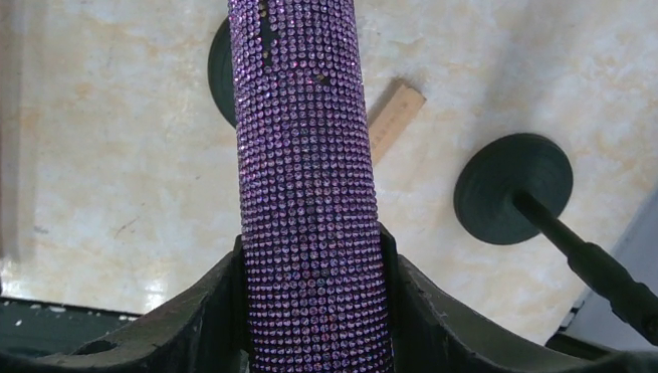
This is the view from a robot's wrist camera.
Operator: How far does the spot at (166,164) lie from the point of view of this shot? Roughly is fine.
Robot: 36 centimetres.
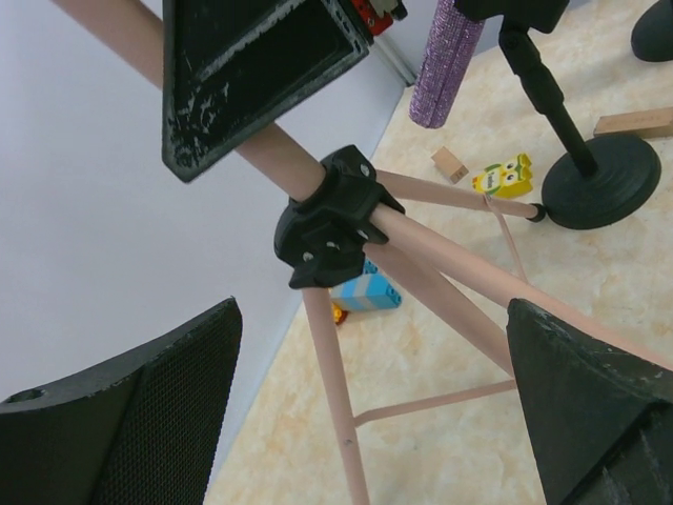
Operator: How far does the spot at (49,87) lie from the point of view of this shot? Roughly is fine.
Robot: 57 centimetres.
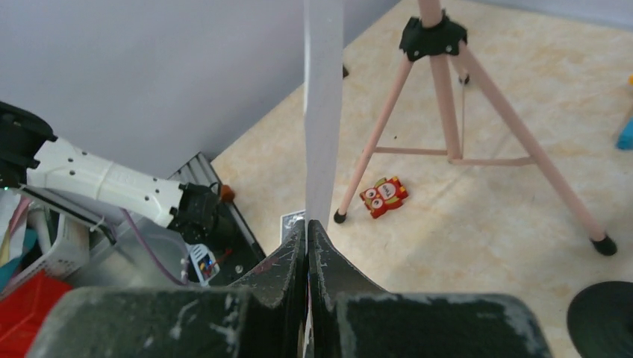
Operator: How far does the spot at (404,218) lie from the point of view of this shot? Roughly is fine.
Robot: 51 centimetres.
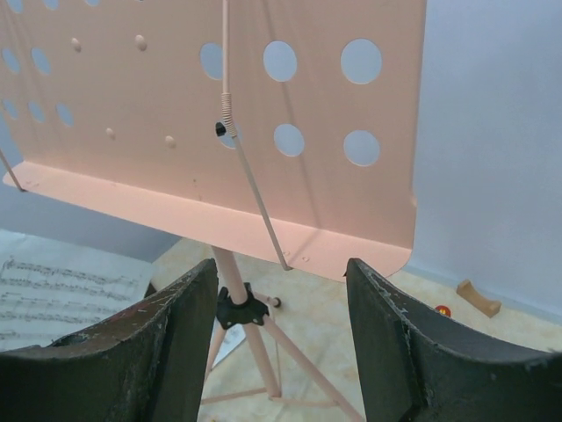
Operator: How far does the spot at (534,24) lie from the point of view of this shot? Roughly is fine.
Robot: 46 centimetres.
